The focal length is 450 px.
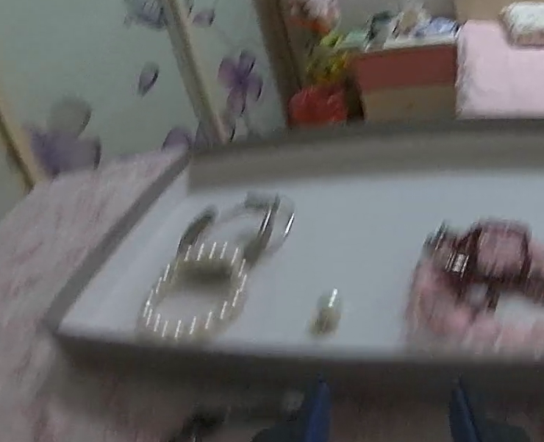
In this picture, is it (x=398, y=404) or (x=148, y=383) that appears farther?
(x=148, y=383)

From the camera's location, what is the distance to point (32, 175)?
0.982 metres

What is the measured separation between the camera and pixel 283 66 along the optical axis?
228.4cm

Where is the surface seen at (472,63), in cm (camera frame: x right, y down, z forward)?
(66.6, -57.6, 141.3)

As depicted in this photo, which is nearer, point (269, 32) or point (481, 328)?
point (481, 328)

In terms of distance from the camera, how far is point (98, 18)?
1223mm

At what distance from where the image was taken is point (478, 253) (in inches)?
8.08

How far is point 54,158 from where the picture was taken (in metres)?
1.105

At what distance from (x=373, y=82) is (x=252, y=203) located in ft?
5.911

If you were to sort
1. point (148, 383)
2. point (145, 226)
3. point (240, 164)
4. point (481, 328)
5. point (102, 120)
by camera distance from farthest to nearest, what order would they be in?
point (102, 120) > point (240, 164) > point (145, 226) > point (148, 383) > point (481, 328)

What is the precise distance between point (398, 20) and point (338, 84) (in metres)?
0.427

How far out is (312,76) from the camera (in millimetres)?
2189

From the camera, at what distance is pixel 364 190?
310mm

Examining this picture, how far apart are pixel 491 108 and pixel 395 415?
1.133 m

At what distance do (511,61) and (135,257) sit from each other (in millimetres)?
1474

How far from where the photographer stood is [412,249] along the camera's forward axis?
243 millimetres

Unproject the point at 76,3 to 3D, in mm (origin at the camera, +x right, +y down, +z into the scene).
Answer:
(-611, -640, 1138)

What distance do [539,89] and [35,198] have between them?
4.160 ft

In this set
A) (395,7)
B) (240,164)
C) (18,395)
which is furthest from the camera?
(395,7)

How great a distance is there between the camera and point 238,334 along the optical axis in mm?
234

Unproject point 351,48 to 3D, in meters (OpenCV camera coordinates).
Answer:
(0.327, -0.798, 1.960)

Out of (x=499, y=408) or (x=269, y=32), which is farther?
(x=269, y=32)

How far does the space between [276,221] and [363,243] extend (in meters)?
0.075
